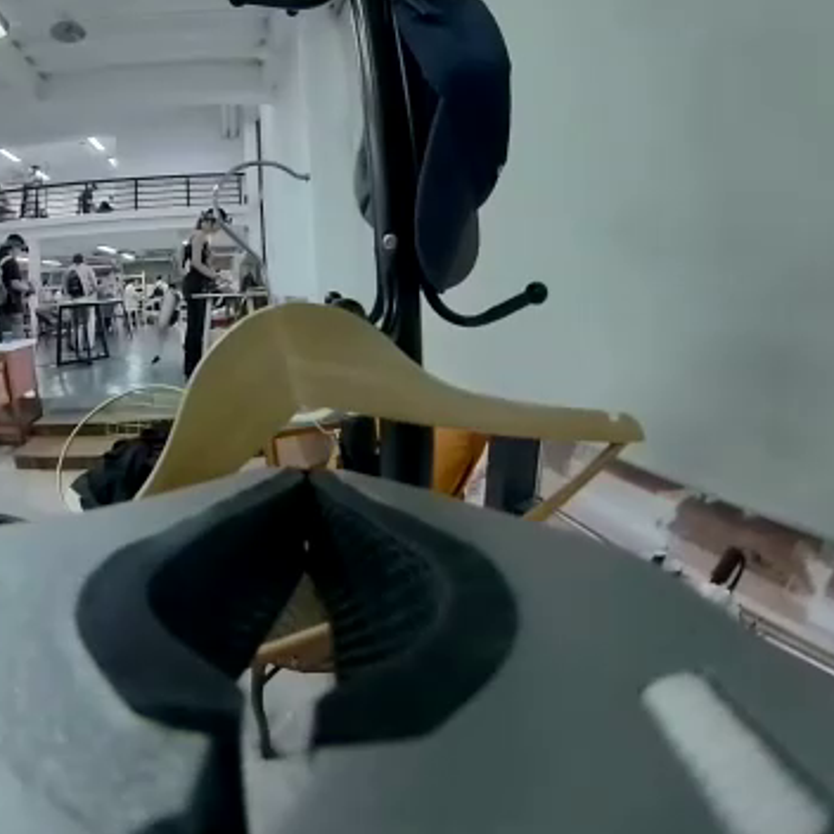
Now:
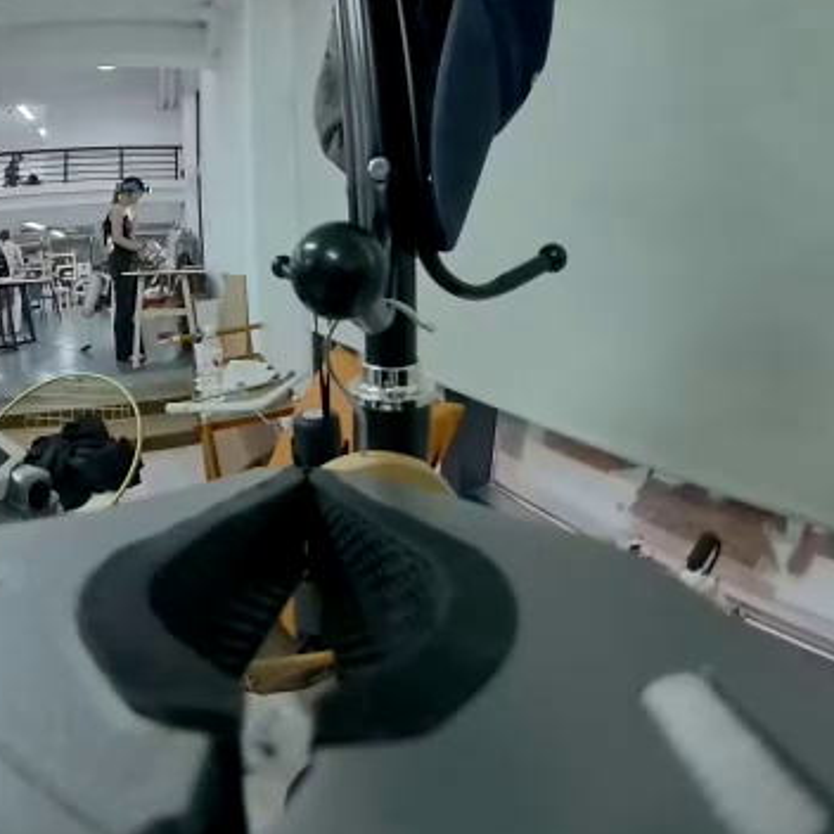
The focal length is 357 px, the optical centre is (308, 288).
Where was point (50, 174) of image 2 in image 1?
[121, 201]
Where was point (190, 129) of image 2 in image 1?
[251, 157]
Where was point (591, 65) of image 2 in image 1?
[606, 102]
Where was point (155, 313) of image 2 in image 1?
[222, 332]
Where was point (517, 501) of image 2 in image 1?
[558, 515]
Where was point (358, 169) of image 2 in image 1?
[379, 238]
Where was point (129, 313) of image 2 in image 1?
[198, 332]
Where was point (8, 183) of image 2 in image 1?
[81, 210]
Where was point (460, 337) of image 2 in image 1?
[501, 356]
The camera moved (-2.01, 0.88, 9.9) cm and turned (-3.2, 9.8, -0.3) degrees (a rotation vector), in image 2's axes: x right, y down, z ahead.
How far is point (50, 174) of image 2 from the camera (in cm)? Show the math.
In image 1: (121, 201)
Lens distortion: too large to triangulate
Depth ≈ 339.4 cm
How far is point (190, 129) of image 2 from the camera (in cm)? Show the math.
In image 1: (251, 157)
Lens distortion: too large to triangulate
Depth ≈ 350.6 cm
